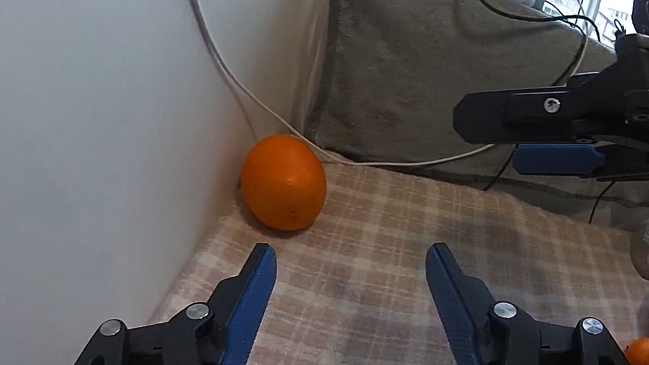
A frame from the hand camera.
### In the camera image, which way does the gripper travel when it goes straight from the large orange near (281, 175) over to the grey blanket-covered block near (413, 41): left or right?
right

### If you trim the photo inward from its right edge, which gets cut off first, the large orange near (281, 175) or the grey blanket-covered block near (413, 41)?
the grey blanket-covered block

